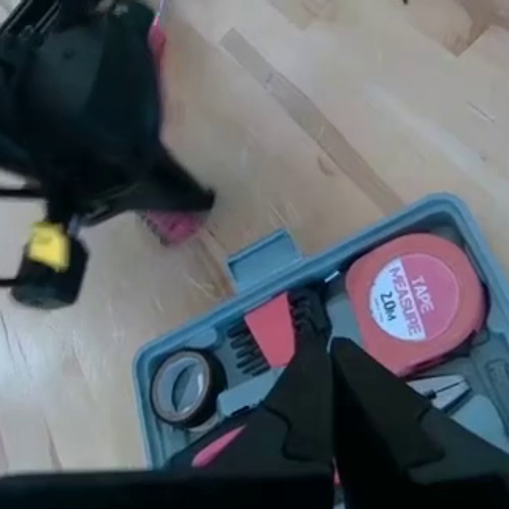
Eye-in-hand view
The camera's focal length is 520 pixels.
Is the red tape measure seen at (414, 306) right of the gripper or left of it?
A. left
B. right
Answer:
B
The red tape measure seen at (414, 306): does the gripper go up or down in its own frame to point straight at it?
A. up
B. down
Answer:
B
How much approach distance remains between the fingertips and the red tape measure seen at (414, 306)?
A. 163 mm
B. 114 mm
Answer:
B
